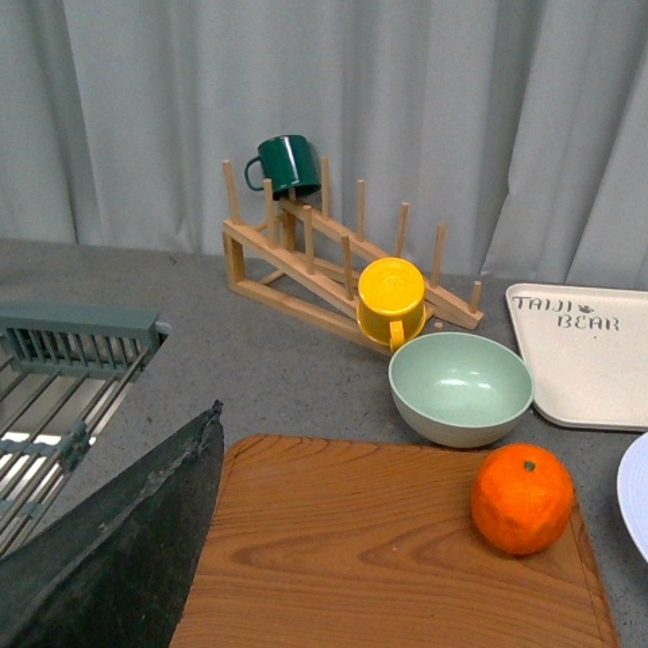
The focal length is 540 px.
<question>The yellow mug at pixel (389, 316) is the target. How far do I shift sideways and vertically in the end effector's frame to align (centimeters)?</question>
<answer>Left 1.3 centimeters / down 18.6 centimeters</answer>
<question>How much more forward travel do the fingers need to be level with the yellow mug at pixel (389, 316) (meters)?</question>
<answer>0.389 meters</answer>
